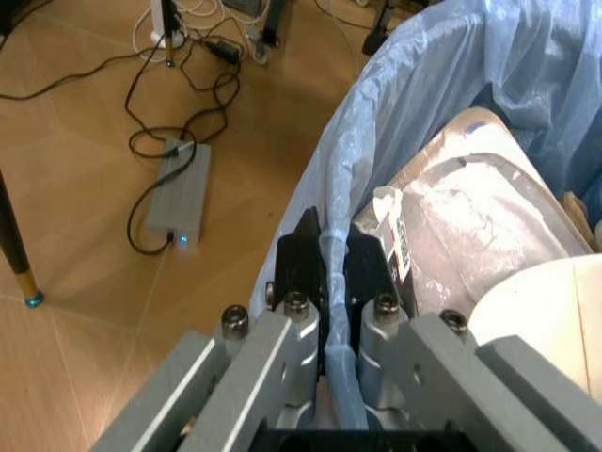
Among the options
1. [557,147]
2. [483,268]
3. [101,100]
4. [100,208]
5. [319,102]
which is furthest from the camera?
[319,102]

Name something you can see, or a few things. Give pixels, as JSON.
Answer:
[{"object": "clear wrinkled packet", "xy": [470, 231]}]

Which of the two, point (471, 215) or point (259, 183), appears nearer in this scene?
point (471, 215)

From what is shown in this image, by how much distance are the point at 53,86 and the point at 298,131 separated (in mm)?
820

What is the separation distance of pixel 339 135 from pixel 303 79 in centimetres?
127.2

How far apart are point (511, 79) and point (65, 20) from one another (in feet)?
4.84

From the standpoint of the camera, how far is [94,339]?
2.272 feet

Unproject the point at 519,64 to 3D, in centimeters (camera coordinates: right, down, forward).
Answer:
(12.0, -6.6, 16.5)

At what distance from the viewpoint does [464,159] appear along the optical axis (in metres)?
0.17

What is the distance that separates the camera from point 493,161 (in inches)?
6.46

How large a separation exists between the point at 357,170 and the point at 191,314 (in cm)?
73.2

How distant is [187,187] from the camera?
2.906 feet

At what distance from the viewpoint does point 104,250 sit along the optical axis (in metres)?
0.79

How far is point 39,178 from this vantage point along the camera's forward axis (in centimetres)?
83.4

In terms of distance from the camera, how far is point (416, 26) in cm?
14.7

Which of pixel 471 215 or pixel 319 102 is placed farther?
pixel 319 102

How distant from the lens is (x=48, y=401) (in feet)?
2.04

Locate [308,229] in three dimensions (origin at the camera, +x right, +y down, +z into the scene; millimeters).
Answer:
(4, 1, 120)
